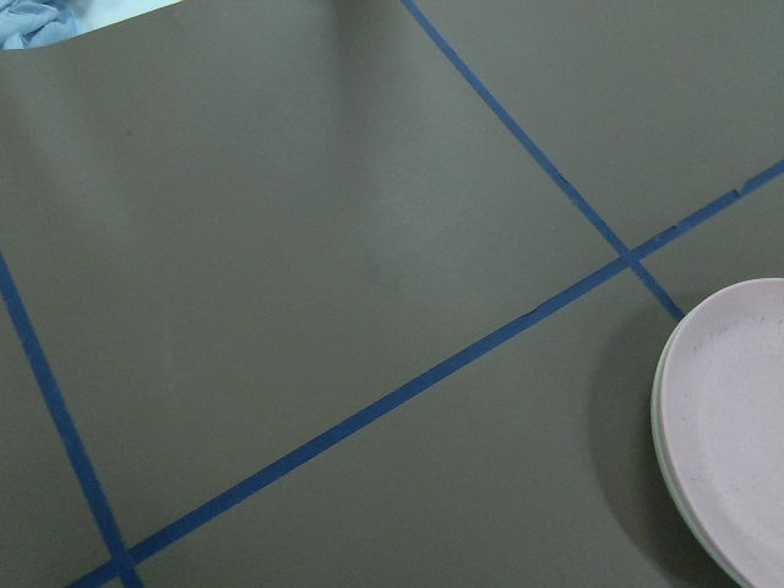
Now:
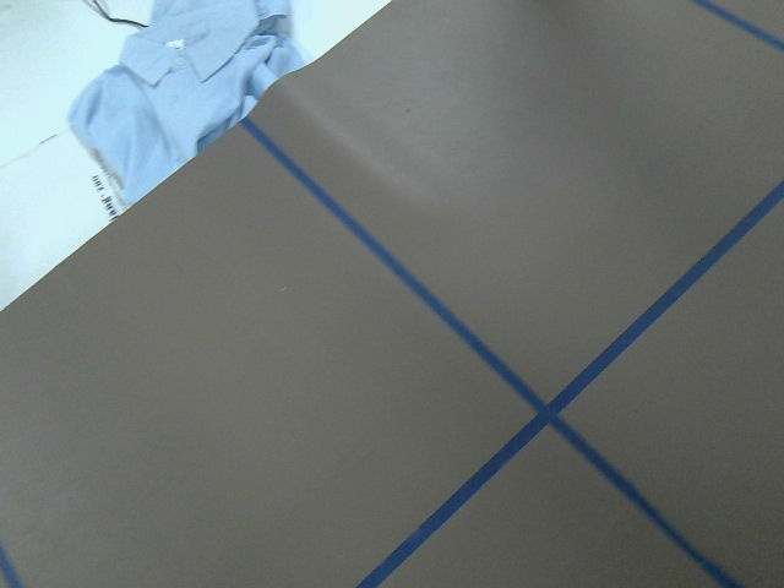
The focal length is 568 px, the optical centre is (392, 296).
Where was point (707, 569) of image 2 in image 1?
out of view
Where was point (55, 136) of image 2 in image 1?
out of view
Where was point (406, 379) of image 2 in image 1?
out of view
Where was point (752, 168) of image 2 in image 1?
[328, 415]
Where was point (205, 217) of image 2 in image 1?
out of view
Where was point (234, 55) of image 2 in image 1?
out of view
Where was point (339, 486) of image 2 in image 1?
out of view
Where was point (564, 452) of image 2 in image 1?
out of view
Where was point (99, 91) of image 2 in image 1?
out of view
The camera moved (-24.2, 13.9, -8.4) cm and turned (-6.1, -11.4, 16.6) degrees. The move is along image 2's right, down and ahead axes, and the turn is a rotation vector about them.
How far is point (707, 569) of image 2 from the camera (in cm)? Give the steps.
In image 1: out of view, so can't triangulate
Estimated depth ≈ 38.1 cm
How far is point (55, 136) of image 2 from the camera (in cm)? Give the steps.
In image 1: out of view, so can't triangulate
Estimated depth ≈ 67.0 cm
